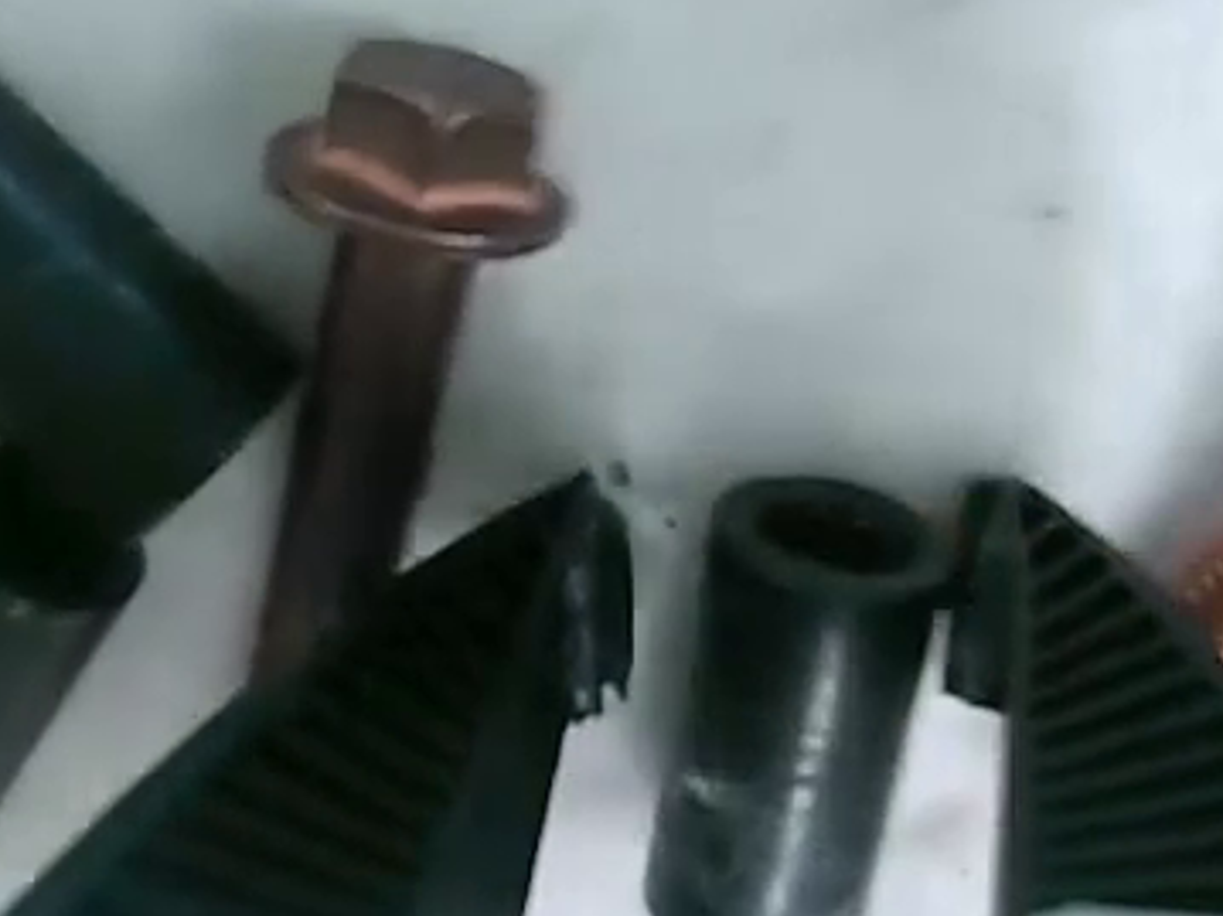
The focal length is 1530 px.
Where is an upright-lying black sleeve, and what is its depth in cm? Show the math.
Position in the image: (788, 733)
Opposite edges: (684, 711), (905, 751)
Size in pixels = √((905 - 684)² + (751 - 711)²) = 225 px
Actual size ≈ 1.8 cm
Depth = focal length · actual size / size in pixels = 1530 · 1.8 / 225 = 12.2 cm
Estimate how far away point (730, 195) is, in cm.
11.7
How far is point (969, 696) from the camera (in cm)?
11.9
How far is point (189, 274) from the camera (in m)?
0.117
